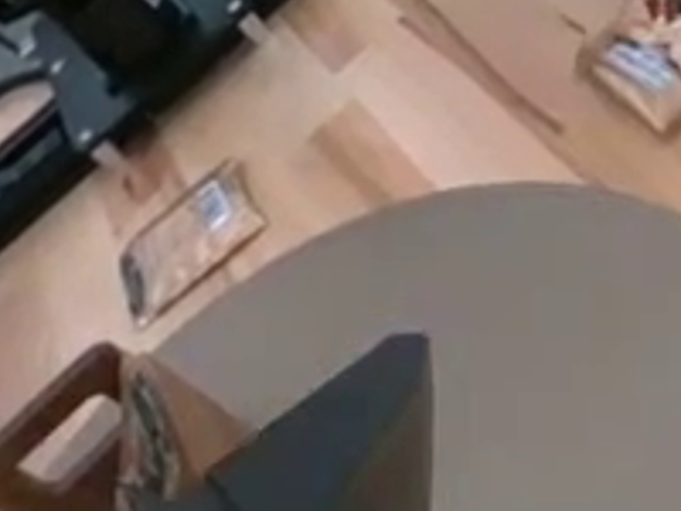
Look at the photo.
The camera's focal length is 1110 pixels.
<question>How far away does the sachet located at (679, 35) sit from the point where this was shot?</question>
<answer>Depth: 41.9 centimeters.</answer>
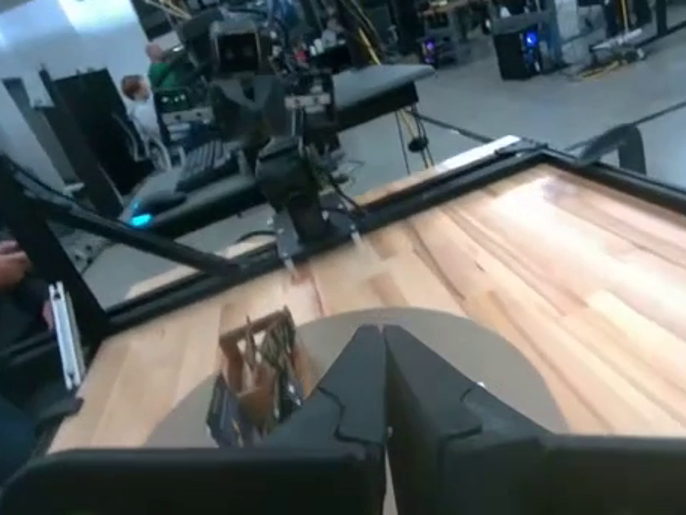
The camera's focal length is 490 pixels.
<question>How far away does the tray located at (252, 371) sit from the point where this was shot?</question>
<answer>Depth: 43.1 centimeters.</answer>
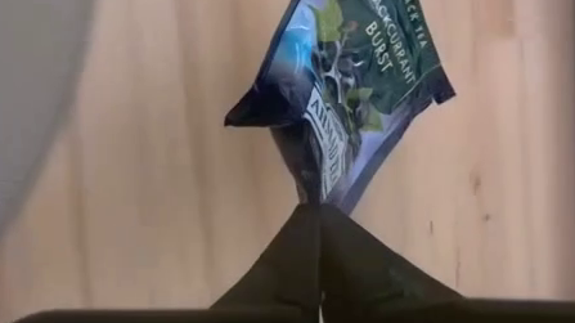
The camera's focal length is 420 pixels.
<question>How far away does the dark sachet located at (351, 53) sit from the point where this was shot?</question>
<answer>Depth: 11.7 centimeters.</answer>
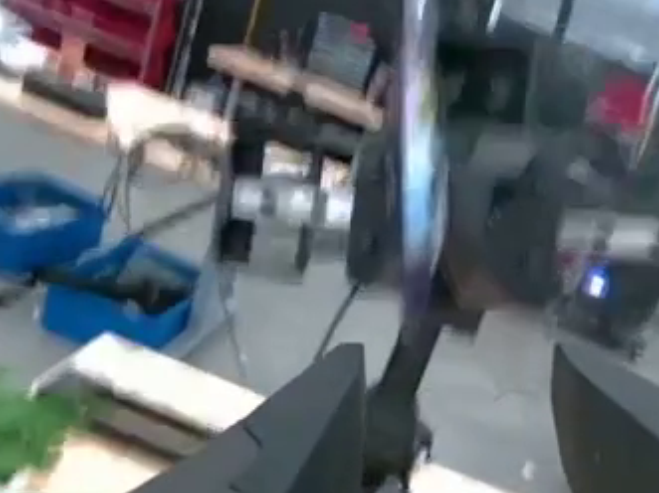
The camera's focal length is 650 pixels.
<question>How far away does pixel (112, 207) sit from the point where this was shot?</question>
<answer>Depth: 312.2 centimeters.</answer>
